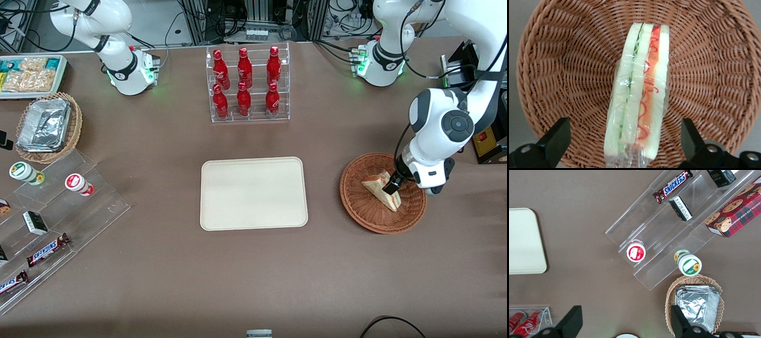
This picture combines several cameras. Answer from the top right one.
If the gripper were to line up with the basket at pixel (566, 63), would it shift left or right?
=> left
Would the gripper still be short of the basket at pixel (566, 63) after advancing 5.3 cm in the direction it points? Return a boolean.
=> true
